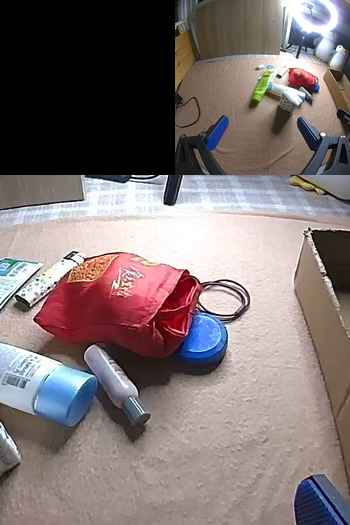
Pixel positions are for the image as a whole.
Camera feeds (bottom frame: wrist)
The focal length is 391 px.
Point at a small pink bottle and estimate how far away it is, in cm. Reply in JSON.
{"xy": [115, 383], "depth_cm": 27.8}
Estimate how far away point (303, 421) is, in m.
0.265
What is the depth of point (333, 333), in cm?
25.5
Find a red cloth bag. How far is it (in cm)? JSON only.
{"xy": [123, 303], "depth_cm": 28.5}
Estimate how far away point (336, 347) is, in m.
0.252
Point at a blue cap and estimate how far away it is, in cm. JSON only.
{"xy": [68, 396], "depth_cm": 26.1}
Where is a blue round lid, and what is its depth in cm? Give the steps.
Pixel: (203, 338)
Endpoints: (190, 372), (218, 319)
Apparent size = sqrt((218 - 190)^2 + (372 - 319)^2) = 60 px
Actual size ≈ 4.9 cm
Distance from the camera = focal length * actual size / apparent size = 391 * 4.9 / 60 = 31.9 cm
